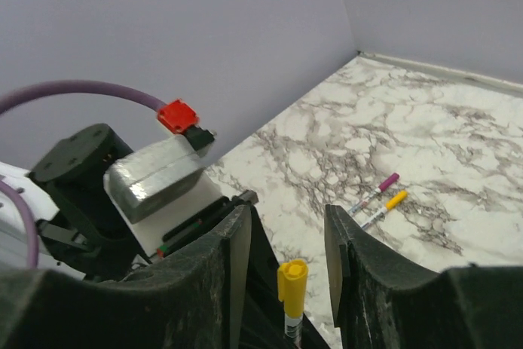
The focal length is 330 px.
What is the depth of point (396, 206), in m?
0.52
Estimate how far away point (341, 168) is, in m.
0.62
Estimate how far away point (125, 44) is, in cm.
61.6
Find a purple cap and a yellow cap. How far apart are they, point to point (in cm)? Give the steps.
Purple cap: at (391, 179), depth ≈ 55.2 cm
Yellow cap: at (293, 270), depth ≈ 15.2 cm
Gap in the image plane ≈ 15.6 cm
Depth gap = 55.2 − 15.2 = 40.0 cm
Total distance = √(gap in the image plane² + depth gap²) = √(15.6² + 40.0²) = 42.9 cm
